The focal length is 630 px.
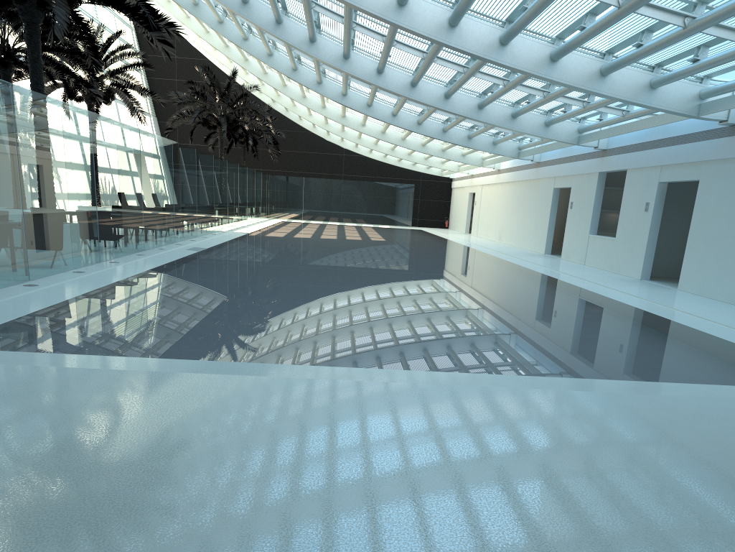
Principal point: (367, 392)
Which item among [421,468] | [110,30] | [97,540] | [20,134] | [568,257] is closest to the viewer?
[97,540]

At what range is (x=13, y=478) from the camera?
3.10 metres

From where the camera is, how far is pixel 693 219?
13.1 metres

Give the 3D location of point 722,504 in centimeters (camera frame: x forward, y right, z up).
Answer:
(330, 187, -59)

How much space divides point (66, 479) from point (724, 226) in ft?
41.7

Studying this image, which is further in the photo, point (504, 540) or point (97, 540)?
point (504, 540)

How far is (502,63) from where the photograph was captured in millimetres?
11169

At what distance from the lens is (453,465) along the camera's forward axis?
3.59 m

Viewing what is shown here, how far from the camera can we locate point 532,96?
615 inches

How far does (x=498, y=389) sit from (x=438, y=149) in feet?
85.7

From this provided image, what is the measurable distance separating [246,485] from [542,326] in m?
6.15

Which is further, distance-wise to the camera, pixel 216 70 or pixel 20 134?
pixel 216 70

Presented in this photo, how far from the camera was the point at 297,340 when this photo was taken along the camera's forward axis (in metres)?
6.68

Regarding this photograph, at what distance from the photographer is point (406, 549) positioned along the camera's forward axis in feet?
8.80

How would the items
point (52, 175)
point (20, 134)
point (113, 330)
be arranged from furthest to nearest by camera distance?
point (52, 175), point (20, 134), point (113, 330)

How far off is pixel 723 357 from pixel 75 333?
280 inches

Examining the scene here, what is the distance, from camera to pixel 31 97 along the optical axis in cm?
900

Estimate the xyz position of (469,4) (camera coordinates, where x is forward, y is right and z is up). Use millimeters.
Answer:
(9737, 1591, 6028)

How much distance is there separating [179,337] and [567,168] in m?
17.6

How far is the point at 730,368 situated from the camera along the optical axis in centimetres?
665

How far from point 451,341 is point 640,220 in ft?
34.9

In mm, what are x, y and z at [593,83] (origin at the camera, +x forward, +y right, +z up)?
(11322, 4084, 5594)

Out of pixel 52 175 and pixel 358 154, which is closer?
pixel 52 175
